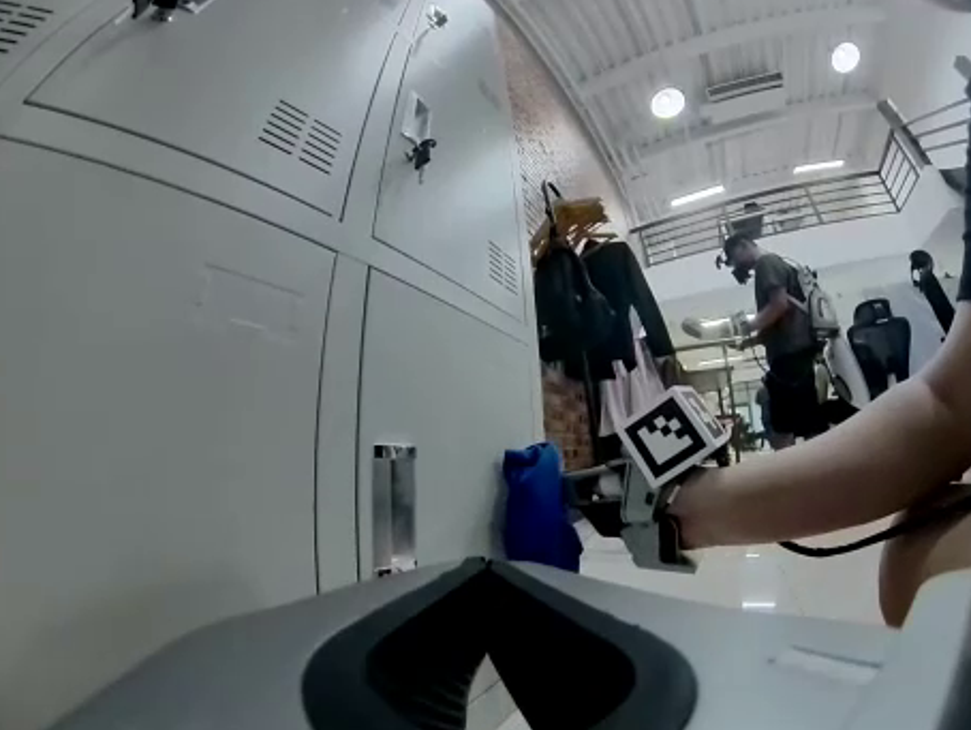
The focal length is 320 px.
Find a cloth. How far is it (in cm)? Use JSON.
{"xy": [537, 504], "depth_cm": 31.2}
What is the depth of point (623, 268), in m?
1.337
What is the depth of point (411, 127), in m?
0.312
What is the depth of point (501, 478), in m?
0.353
